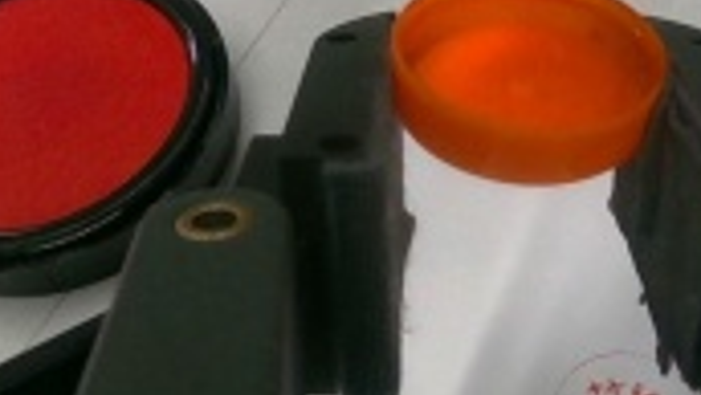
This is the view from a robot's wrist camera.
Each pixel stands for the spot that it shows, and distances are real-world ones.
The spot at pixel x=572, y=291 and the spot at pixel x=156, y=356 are 4.0 in apart.
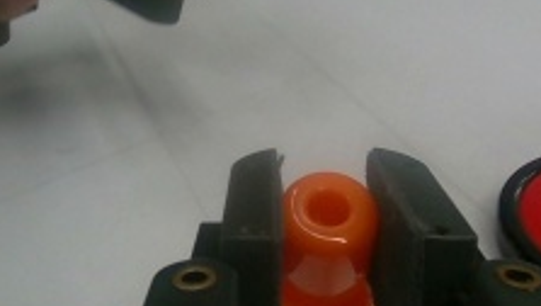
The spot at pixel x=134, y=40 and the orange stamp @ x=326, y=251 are 11.9 in apart.
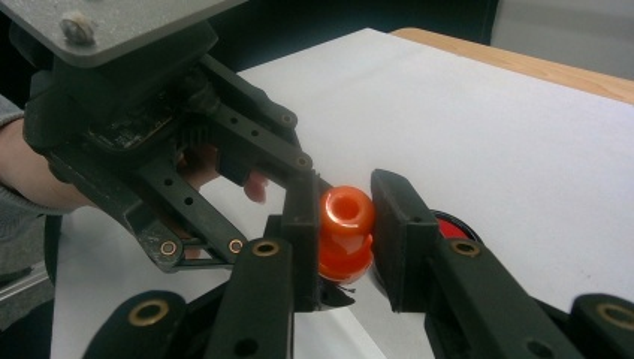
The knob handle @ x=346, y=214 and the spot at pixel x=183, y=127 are 3.0 in apart.
